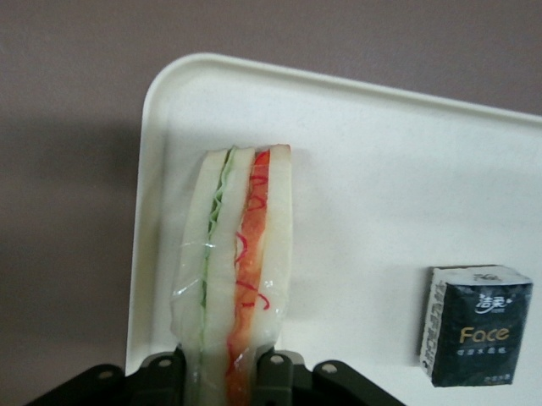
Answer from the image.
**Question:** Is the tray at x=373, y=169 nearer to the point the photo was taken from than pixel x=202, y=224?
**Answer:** no

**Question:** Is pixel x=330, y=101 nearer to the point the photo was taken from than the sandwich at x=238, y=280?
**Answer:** no

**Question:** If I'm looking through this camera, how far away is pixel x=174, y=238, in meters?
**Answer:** That's 0.201 m.

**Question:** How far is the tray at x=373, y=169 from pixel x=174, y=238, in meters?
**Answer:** Roughly 0.128 m in a straight line.

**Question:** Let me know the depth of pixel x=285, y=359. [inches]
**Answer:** Looks like 4.6 in.

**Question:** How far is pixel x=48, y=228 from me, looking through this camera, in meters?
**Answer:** Around 0.195 m.

